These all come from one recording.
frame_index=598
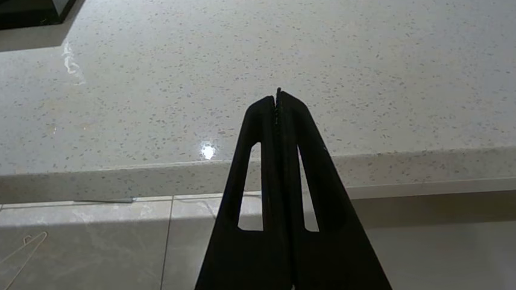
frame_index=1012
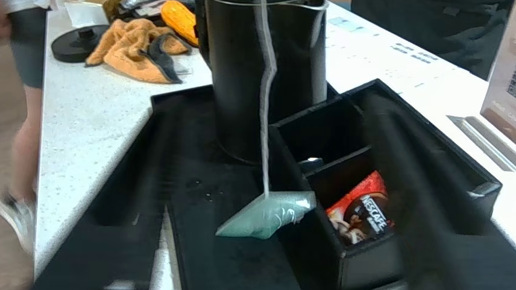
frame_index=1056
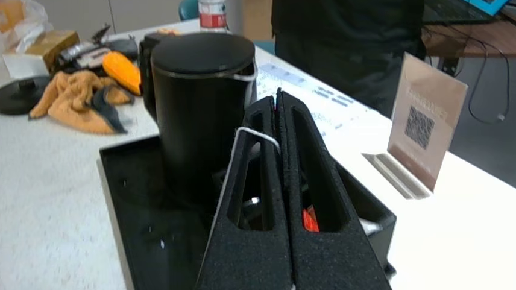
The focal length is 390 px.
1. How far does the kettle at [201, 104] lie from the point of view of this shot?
Somewhere near 41.3 centimetres.
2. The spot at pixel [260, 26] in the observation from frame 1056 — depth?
The depth is 275.1 centimetres.
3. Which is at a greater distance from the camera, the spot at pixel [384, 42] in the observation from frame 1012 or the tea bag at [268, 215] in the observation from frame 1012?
The spot at pixel [384, 42] in the observation from frame 1012 is deeper.
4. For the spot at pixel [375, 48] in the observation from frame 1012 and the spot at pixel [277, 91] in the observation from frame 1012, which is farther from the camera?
I think the spot at pixel [375, 48] in the observation from frame 1012.
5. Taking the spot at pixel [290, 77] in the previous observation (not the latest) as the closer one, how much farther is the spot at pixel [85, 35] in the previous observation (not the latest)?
I'd say 34.6 centimetres.
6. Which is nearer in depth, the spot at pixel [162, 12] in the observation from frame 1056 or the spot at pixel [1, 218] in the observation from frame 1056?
The spot at pixel [1, 218] in the observation from frame 1056 sits closer.
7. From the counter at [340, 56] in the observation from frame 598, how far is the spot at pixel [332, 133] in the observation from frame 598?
11.7 centimetres or so.
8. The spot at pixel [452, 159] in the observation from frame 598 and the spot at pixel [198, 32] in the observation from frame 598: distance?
Around 29.5 centimetres, point to point.
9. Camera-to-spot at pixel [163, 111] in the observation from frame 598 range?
About 34.7 centimetres from the camera.
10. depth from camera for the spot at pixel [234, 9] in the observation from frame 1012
Depth: 33.6 centimetres.
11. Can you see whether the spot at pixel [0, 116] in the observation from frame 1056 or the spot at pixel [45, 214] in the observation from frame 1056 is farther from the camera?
It would be the spot at pixel [0, 116] in the observation from frame 1056.
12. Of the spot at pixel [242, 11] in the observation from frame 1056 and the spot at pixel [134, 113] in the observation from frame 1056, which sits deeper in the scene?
the spot at pixel [242, 11] in the observation from frame 1056
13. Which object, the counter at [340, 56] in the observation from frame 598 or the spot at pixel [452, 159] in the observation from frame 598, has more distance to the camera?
The counter at [340, 56] in the observation from frame 598, it's more distant.
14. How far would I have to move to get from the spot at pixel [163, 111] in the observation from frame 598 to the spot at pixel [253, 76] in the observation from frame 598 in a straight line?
I get 9.5 centimetres.
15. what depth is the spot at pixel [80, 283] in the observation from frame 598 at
About 114.2 centimetres.
